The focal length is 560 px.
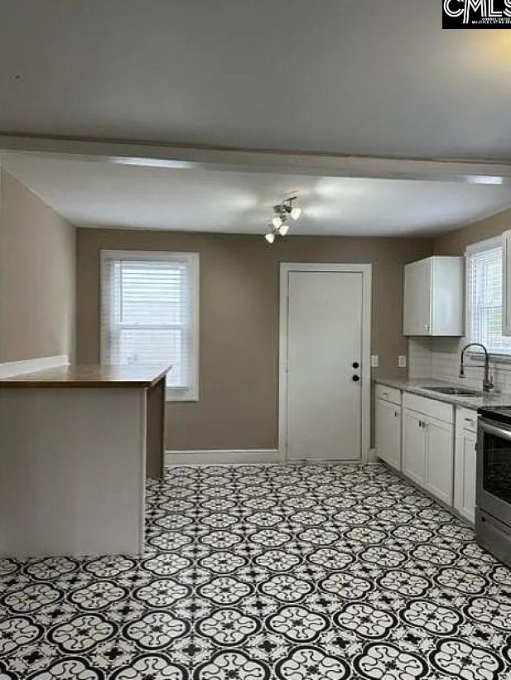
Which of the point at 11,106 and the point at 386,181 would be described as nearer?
the point at 11,106

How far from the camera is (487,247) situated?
15.8 ft

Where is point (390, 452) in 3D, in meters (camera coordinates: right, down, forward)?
(1.32, 1.10, 5.47)

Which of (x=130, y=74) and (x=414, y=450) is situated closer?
(x=130, y=74)

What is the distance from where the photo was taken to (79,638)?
2.51 metres

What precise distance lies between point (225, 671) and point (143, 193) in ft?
10.4

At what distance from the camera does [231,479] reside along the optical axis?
525cm

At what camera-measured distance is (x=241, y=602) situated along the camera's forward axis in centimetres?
284

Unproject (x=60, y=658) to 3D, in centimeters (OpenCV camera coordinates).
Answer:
(-82, 134, 236)

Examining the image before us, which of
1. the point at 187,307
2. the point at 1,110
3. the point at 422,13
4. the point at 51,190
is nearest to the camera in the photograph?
the point at 422,13

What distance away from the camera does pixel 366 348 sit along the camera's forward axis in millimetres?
5958

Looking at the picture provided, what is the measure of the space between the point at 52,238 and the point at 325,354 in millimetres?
2923

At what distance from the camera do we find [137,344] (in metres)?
5.71

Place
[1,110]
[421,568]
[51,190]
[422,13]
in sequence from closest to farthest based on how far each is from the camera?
1. [422,13]
2. [1,110]
3. [421,568]
4. [51,190]

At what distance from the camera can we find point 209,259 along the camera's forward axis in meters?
5.77

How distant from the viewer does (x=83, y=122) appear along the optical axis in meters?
2.61

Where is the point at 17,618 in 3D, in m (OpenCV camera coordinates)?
(-1.14, 1.33, 2.68)

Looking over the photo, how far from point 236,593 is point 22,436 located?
1.57 m

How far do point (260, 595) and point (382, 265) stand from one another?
3953 mm

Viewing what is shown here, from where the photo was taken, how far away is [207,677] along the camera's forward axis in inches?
88.2

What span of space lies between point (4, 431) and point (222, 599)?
162 cm

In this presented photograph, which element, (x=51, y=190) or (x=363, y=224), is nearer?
(x=51, y=190)

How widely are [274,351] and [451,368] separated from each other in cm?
178
